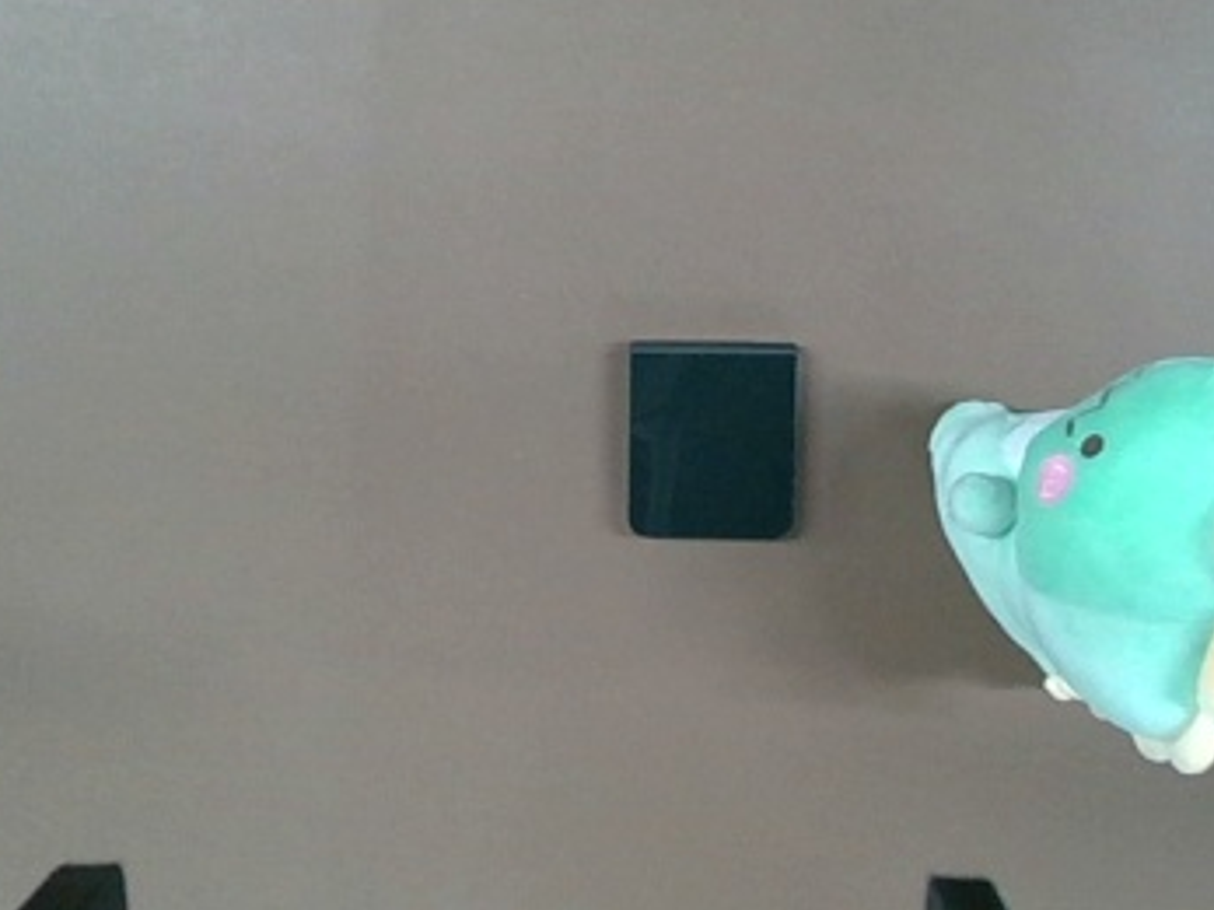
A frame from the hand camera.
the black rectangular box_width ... 7.2 cm
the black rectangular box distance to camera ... 58.1 cm
